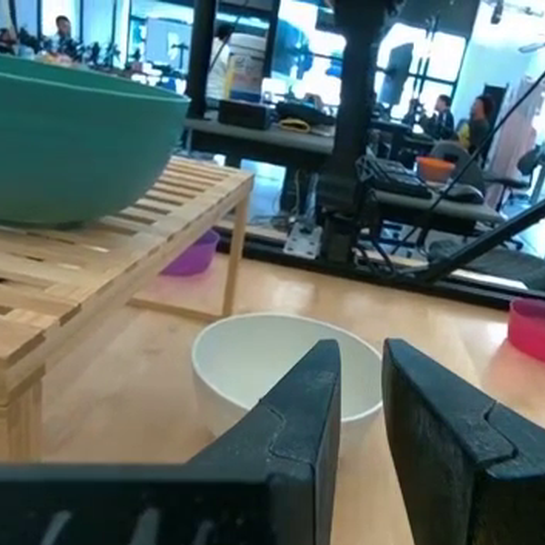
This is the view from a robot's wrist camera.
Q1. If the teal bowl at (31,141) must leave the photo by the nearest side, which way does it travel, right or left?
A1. left

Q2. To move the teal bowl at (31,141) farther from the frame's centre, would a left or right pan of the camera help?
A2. right

